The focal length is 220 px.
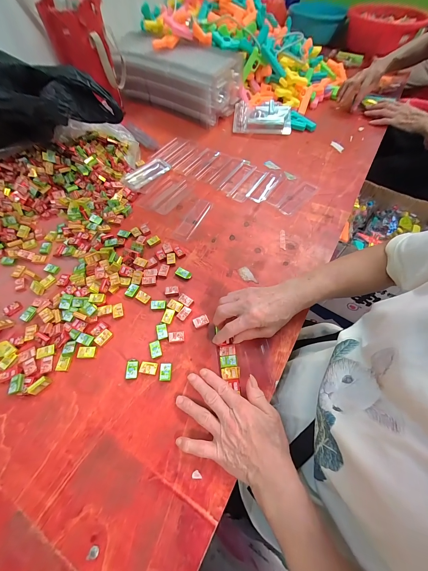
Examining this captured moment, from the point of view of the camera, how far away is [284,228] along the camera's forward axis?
0.498 m

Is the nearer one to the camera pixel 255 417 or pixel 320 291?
pixel 255 417

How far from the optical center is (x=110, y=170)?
55.8cm

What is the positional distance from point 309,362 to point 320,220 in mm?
322

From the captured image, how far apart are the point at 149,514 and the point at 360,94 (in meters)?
1.119

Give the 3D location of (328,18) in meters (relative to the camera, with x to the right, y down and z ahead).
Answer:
(0.478, -1.121, 0.943)

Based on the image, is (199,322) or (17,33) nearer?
(199,322)

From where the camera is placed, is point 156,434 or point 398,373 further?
point 156,434

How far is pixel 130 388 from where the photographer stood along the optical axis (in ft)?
1.108

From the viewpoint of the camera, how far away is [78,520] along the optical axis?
267 mm

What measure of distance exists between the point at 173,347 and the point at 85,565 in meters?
0.253

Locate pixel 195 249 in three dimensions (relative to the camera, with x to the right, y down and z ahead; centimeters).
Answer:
(-3.9, -7.5, 47.2)

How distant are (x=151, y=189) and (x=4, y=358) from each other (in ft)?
1.459

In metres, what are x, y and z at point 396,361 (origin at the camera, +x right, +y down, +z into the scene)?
(0.179, 0.074, 0.220)

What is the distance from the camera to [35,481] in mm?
285

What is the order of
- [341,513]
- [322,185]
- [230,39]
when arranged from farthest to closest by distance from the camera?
[230,39] → [322,185] → [341,513]

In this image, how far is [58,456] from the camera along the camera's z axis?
0.298 m

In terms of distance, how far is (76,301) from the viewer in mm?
389

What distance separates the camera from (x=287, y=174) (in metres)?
0.593

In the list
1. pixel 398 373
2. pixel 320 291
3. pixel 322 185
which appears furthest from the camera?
pixel 322 185

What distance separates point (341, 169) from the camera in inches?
23.69

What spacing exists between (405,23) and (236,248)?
129.3cm

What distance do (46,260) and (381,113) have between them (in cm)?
103.3
